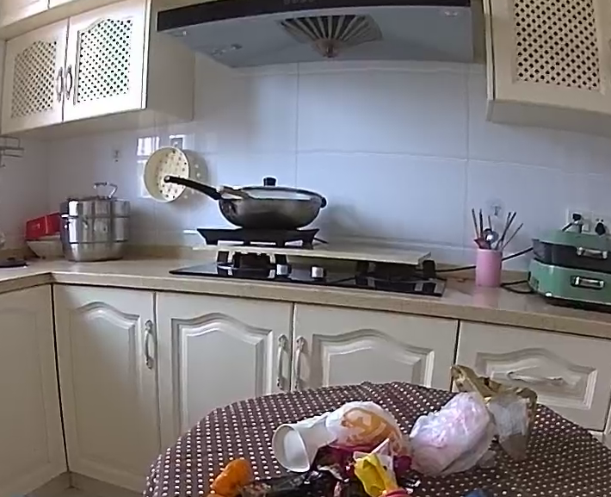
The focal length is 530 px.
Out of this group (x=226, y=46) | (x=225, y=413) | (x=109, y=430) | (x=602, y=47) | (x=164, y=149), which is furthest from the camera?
(x=164, y=149)

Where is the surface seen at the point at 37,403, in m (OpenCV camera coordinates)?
(-0.855, 0.472, 1.484)

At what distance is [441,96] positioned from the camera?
5.669ft

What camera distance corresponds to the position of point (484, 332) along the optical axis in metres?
1.176

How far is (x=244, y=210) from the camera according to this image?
155.9 cm

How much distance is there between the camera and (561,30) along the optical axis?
130.9 cm

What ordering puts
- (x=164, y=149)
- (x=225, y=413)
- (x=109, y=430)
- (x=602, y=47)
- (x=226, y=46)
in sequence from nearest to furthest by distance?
(x=225, y=413)
(x=602, y=47)
(x=109, y=430)
(x=226, y=46)
(x=164, y=149)

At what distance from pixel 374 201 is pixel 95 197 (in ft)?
3.358

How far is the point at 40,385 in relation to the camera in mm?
1503

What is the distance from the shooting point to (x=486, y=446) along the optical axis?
1.724 feet

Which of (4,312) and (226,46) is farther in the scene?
(226,46)

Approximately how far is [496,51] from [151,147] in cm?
136.4

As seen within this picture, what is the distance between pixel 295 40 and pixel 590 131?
0.982 metres

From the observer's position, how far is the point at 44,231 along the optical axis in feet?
6.565

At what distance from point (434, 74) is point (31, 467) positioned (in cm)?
187.5

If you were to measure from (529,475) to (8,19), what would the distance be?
2.257 meters

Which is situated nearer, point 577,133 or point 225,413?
point 225,413

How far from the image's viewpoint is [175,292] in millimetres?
1424

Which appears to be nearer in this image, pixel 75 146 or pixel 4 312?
pixel 4 312

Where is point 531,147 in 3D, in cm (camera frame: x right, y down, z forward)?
(74.9, -35.9, 163.9)

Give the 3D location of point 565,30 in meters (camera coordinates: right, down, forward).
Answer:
(0.747, -0.654, 1.305)

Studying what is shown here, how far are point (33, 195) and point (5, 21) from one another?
2.609 feet

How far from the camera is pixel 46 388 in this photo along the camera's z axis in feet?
5.017
